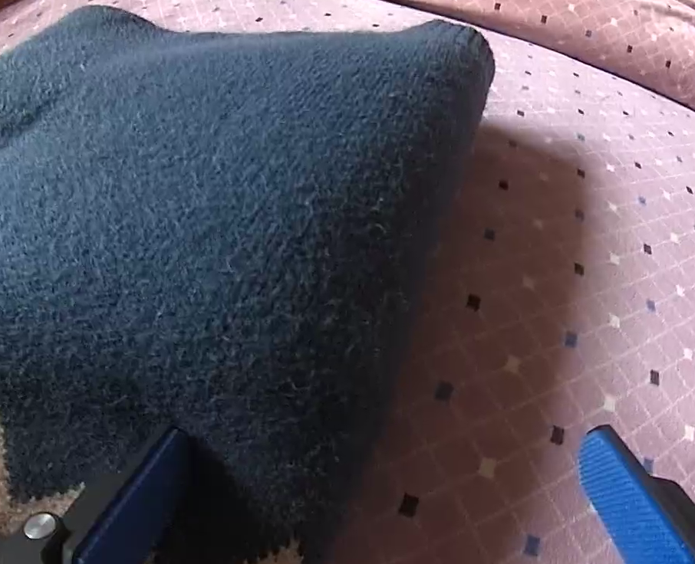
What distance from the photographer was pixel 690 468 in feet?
0.550

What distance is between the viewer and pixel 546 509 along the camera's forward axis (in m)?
0.157

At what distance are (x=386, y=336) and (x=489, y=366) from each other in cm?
7.8

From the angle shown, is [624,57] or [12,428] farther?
[624,57]

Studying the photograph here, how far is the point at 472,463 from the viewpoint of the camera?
0.551ft

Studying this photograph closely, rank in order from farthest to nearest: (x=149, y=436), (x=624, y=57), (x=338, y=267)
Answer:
(x=624, y=57) → (x=338, y=267) → (x=149, y=436)

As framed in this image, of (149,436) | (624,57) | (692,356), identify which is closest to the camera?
(149,436)

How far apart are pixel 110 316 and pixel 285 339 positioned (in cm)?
4.8

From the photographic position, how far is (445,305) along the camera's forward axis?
21.4 centimetres

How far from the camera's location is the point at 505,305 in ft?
0.713

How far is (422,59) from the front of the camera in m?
0.198

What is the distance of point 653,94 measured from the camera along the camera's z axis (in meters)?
0.436

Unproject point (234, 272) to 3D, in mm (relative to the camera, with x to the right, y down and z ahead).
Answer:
(-30, -3, 123)

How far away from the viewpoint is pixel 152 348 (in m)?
0.113

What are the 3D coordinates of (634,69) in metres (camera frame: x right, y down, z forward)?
(0.329, -0.252, 0.434)

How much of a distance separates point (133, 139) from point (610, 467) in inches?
6.81

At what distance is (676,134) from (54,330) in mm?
509

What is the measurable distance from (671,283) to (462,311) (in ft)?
0.487

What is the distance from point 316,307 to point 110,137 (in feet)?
0.325

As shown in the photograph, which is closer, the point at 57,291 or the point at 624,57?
the point at 57,291

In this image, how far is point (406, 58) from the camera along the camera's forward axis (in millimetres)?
195

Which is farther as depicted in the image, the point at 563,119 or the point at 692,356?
the point at 563,119

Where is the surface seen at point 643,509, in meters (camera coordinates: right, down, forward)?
(0.058, 0.046, 0.072)
